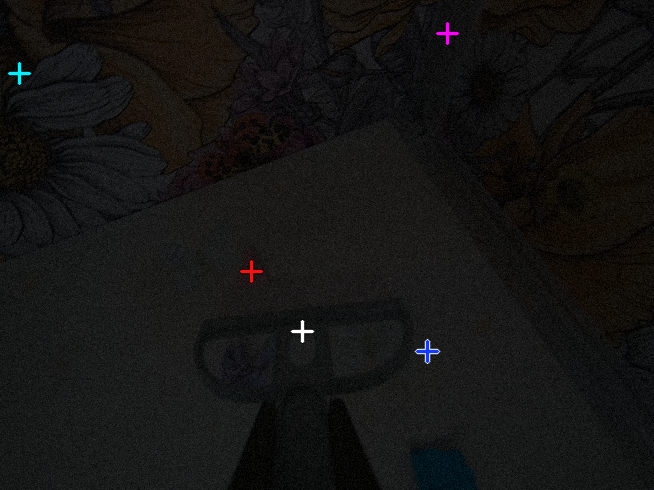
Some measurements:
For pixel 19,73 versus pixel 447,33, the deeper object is pixel 447,33.
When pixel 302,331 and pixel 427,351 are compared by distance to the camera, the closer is pixel 302,331.
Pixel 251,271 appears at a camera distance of 34.4 centimeters.
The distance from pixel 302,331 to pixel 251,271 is 24.9 centimeters.
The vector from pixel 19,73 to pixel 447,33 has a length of 49.1 centimeters.
